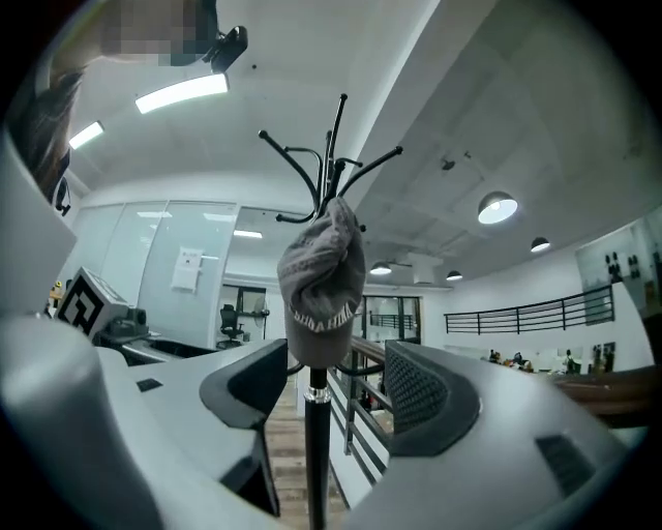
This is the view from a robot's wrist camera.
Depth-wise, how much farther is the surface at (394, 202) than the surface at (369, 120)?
roughly 1.96 meters
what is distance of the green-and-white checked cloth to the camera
This image doesn't seem to have a green-and-white checked cloth in it.
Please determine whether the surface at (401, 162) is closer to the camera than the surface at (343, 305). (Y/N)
N
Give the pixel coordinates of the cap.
(323, 281)
